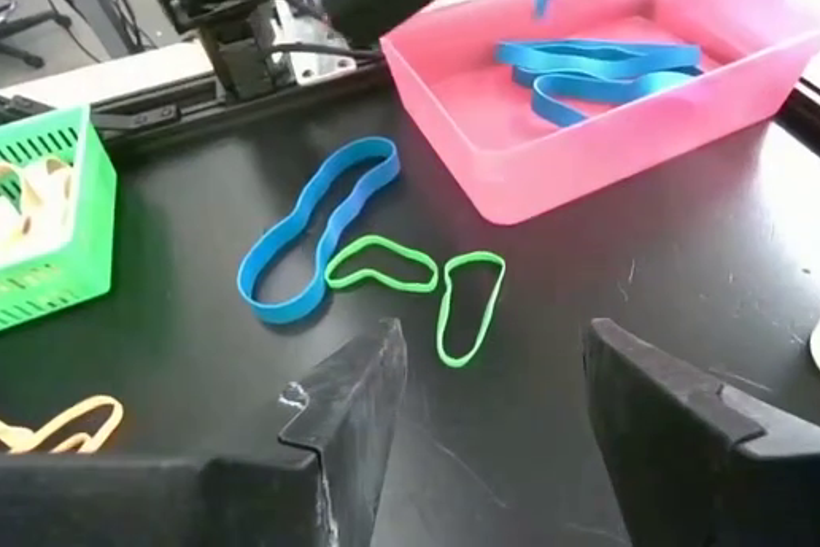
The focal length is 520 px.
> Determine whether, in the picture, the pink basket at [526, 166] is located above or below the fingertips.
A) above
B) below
A) above
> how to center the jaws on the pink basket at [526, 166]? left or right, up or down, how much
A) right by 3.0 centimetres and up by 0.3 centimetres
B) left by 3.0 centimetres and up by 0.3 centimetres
A) right by 3.0 centimetres and up by 0.3 centimetres
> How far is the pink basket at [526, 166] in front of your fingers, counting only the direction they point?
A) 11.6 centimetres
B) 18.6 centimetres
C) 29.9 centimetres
B) 18.6 centimetres
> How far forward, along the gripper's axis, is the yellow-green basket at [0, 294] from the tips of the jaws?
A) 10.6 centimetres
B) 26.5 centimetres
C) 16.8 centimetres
C) 16.8 centimetres
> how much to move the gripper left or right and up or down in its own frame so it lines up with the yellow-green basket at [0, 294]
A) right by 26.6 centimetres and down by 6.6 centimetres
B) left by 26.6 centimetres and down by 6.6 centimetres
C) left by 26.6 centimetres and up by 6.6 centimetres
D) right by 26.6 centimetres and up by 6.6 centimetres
B) left by 26.6 centimetres and down by 6.6 centimetres
